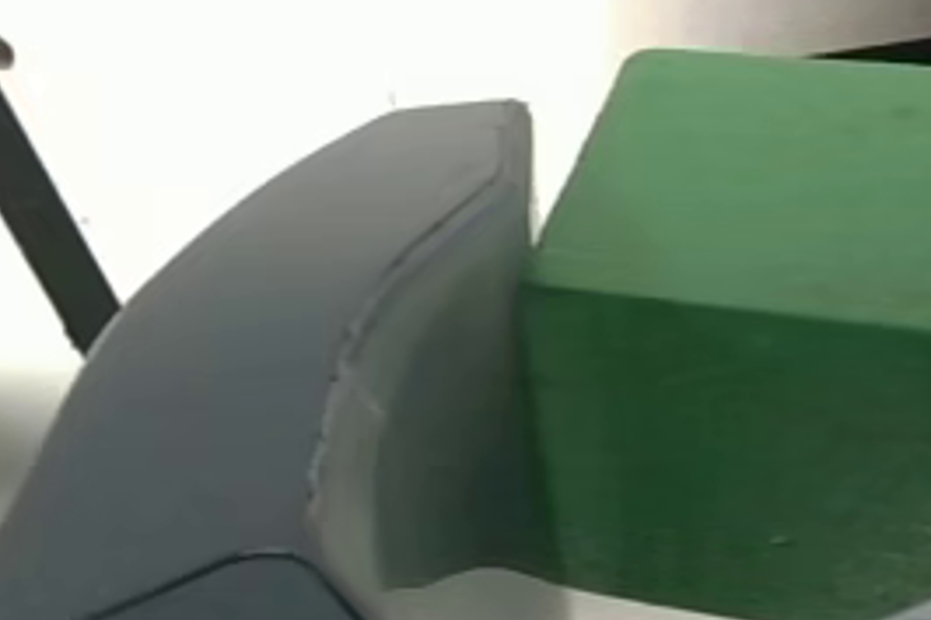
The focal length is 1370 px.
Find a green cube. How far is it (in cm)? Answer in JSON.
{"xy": [775, 295], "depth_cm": 10.1}
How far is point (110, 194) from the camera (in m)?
0.318
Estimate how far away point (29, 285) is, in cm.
34.2
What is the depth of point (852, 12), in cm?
25.2
